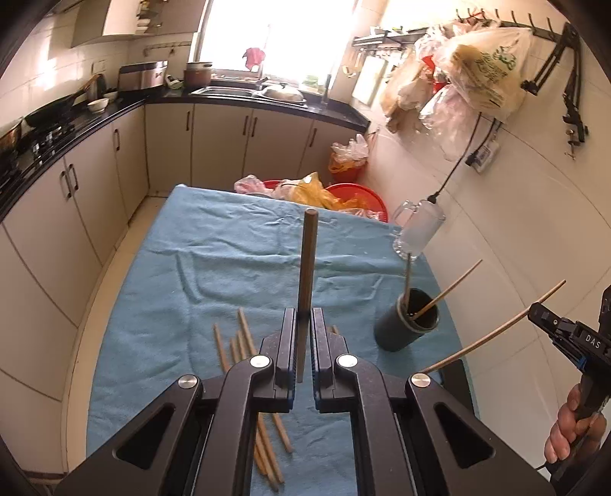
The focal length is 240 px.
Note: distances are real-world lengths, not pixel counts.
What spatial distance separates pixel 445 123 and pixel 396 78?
0.508 m

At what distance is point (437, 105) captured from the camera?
0.527 m

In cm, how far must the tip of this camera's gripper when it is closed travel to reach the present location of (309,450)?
25.8

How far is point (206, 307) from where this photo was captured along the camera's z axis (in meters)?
0.350

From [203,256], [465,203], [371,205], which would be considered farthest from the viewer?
[371,205]

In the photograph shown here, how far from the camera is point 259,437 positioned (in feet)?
0.772

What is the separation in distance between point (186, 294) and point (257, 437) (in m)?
0.250

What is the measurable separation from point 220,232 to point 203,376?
29.3 centimetres

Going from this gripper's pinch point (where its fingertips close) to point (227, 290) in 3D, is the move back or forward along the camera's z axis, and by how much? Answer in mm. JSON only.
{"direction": "forward", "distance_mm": 254}

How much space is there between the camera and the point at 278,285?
42.3cm

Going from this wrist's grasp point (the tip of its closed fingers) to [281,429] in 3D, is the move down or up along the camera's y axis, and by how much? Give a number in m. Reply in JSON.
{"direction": "down", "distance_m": 0.201}

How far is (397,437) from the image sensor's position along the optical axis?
0.044 meters

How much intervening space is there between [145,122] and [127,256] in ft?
2.839

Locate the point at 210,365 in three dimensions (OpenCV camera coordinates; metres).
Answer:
(-0.134, 0.159, 0.289)

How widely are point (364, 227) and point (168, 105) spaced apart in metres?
1.359

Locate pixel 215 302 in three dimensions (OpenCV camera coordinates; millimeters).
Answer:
(-146, 79, 361)

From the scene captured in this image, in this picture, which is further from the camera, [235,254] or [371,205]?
[371,205]

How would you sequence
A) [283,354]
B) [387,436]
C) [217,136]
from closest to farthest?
[387,436] → [283,354] → [217,136]

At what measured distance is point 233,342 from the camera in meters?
0.322

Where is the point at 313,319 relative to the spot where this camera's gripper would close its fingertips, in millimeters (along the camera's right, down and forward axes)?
(5, -3, -18)

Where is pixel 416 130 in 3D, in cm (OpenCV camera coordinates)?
(48.4, -53.2, 82.6)

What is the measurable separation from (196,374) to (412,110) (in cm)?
114.6

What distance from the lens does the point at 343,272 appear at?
49.0cm

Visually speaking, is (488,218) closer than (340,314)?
No

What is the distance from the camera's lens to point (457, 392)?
0.335m

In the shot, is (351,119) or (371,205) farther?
(351,119)

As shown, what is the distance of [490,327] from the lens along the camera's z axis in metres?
0.457
